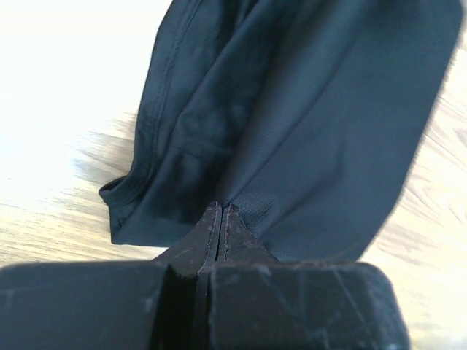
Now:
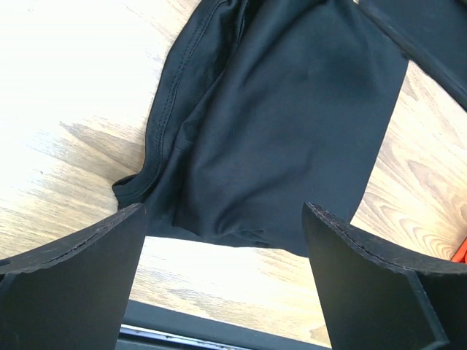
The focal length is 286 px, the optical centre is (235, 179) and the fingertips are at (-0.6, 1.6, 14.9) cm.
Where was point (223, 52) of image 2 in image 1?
[226, 24]
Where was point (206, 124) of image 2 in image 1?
[208, 114]
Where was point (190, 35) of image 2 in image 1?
[182, 7]
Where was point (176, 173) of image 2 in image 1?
[172, 176]
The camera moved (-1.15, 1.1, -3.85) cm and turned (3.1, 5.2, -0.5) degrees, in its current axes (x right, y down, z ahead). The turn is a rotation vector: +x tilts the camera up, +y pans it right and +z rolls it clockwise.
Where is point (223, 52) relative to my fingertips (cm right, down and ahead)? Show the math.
Same point in image 1: (226, 24)
Lens distortion: small
Corrected for the turn = (226, 24) rotated by (-3.1, -5.2, 0.5) degrees = (202, 42)
Shift in x = 202 - 223 = -21 px
Pixels from centre = 202 - 235 = -33 px
Depth = (focal length · move right - pixels from centre · move ahead) / shift = (286 · (-1.15) - (-33) · (-3.85)) / (-21) = (-328.9 - 127.05) / (-21) = -455.95 / (-21) = 21.7 cm
Right of the camera = (x - centre x) · depth / focal length = (223 - 235) · 21.7 / 286 = -0.9 cm
Down from the camera = (y - centre y) · depth / focal length = (52 - 179) · 21.7 / 286 = -9.6 cm
From the fingertips = (right, down, depth) - fingertips = (-0.9, -9.6, 21.7) - (-0.6, 1.6, 14.9) = (-0.3, -11.2, 6.8) cm
Would closing now pinch that exact spot? no
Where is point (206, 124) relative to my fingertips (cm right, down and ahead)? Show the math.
Same point in image 1: (208, 114)
Lens distortion: small
Corrected for the turn = (208, 114) rotated by (-3.1, -5.2, 0.5) degrees = (182, 129)
Shift in x = 182 - 206 = -24 px
Pixels from centre = 182 - 235 = -53 px
Depth = (focal length · move right - pixels from centre · move ahead) / shift = (286 · (-1.15) - (-53) · (-3.85)) / (-24) = (-328.9 - 204.05) / (-24) = -532.95 / (-24) = 22.2 cm
Right of the camera = (x - centre x) · depth / focal length = (206 - 235) · 22.2 / 286 = -2.3 cm
Down from the camera = (y - centre y) · depth / focal length = (124 - 179) · 22.2 / 286 = -4.3 cm
From the fingertips = (right, down, depth) - fingertips = (-2.3, -4.3, 22.2) - (-0.6, 1.6, 14.9) = (-1.7, -5.9, 7.3) cm
Would closing now pinch that exact spot? no
